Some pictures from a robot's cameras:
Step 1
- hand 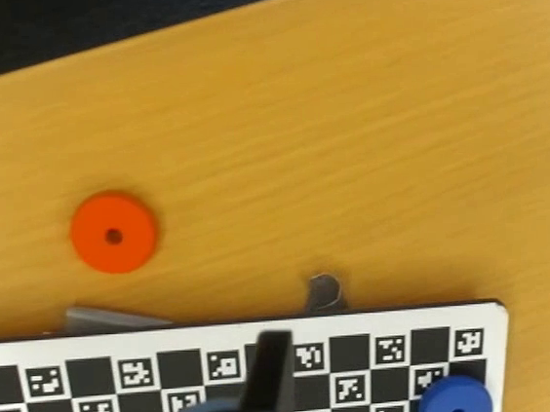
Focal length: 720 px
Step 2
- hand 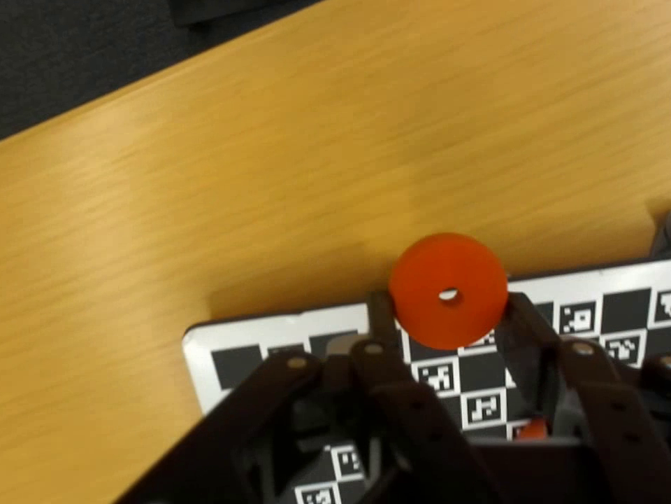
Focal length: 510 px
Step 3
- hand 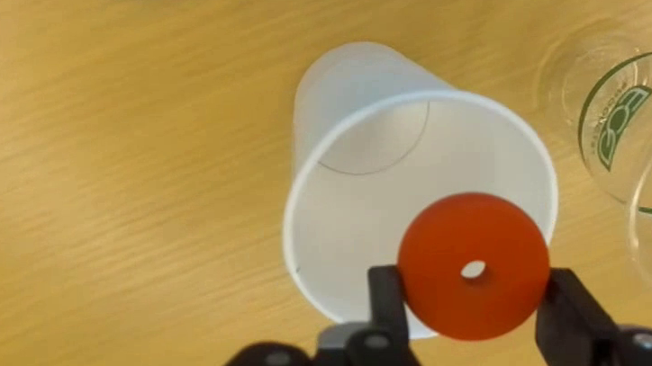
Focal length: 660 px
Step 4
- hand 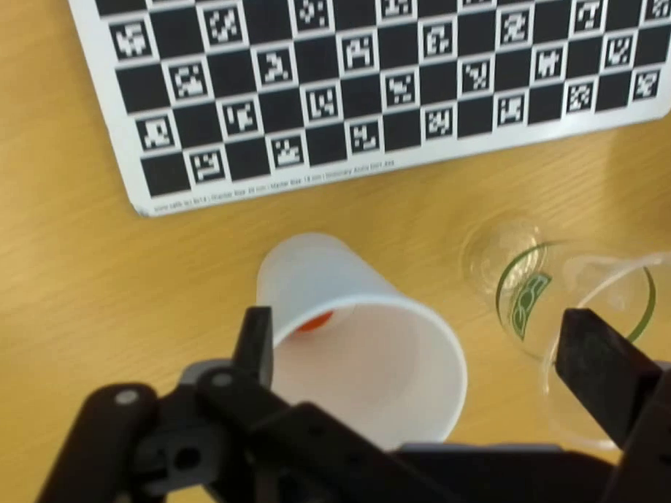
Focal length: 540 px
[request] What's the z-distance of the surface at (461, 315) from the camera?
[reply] 340 mm
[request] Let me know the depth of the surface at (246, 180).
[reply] 268 mm
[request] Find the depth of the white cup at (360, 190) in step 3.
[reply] 295 mm
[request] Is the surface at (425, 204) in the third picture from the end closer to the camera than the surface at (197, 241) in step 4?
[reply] yes
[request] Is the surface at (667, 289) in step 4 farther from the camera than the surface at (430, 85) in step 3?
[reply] yes
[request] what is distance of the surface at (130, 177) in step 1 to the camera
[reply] 333 mm
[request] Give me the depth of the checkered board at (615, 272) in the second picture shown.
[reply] 199 mm
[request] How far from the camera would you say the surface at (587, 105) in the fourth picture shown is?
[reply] 295 mm
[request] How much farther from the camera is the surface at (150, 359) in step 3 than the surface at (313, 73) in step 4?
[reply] 97 mm
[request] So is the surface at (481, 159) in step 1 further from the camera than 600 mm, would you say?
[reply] no
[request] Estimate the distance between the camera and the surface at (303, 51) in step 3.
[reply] 286 mm
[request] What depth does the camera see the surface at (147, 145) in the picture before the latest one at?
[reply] 295 mm
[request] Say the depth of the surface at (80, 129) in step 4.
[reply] 248 mm
